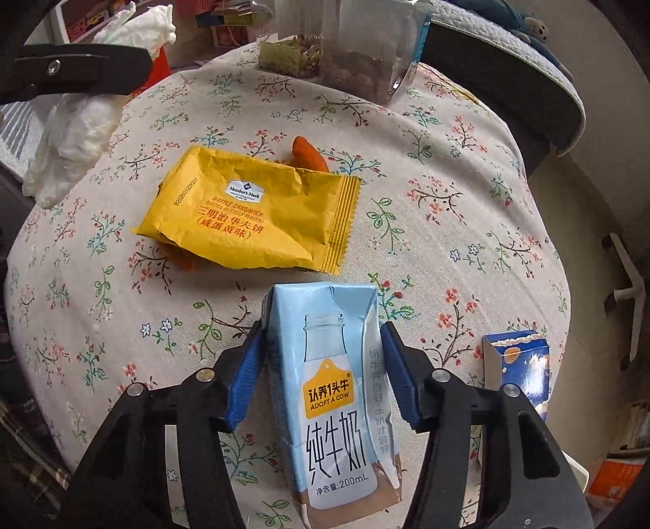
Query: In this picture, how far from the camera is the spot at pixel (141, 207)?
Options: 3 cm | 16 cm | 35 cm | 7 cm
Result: 16 cm
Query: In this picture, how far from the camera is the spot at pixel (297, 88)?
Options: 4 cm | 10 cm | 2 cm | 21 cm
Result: 21 cm
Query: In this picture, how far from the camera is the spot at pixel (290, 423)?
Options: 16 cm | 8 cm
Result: 8 cm
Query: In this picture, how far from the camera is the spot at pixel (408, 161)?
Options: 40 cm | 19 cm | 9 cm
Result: 19 cm
